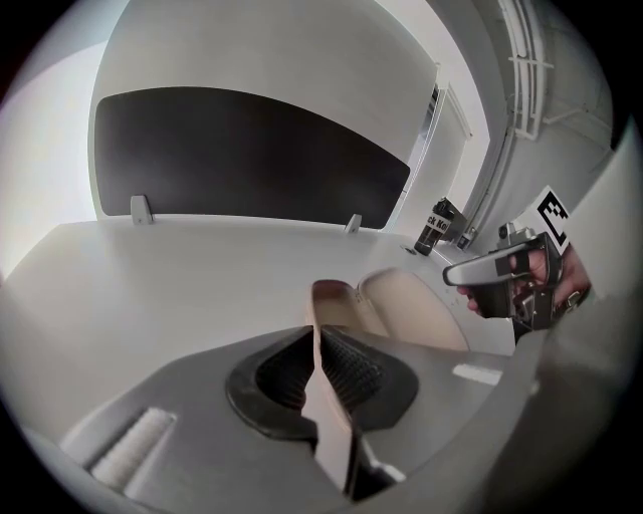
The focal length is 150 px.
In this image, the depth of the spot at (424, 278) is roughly 14.5 in.
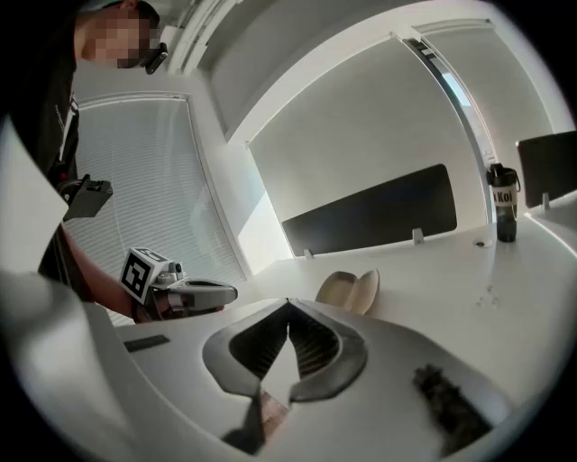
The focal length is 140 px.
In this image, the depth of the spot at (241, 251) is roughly 33.9 in.
